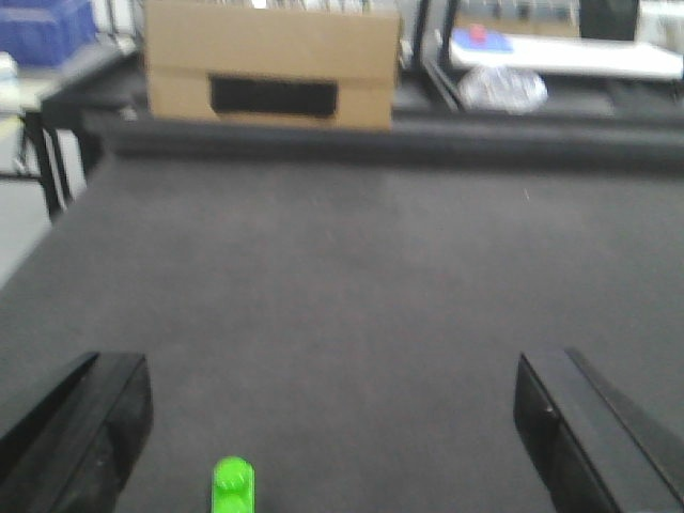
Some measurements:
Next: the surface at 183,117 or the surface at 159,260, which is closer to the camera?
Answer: surface at 159,260
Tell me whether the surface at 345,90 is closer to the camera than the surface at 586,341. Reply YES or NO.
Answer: NO
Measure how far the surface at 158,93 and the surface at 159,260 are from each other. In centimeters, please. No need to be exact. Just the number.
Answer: 41
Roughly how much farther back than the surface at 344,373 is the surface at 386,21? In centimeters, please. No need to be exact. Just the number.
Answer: 38
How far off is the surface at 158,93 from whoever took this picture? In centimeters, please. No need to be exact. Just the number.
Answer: 100
